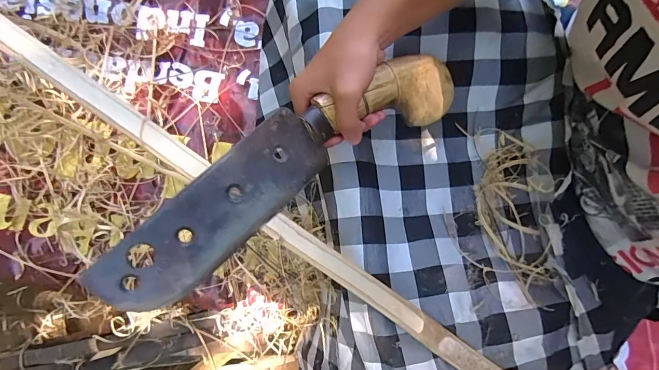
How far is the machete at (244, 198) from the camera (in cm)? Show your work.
Edges: (96, 297), (437, 60)
Real span ≈ 38.6 cm
Span in pixels = √((437 − 96)² + (297 − 60)²) = 415 px
Focal length ≈ 380 px
Depth = focal length × real span ÷ span in pixels = 380 × 38.6 ÷ 415 = 35.3 cm
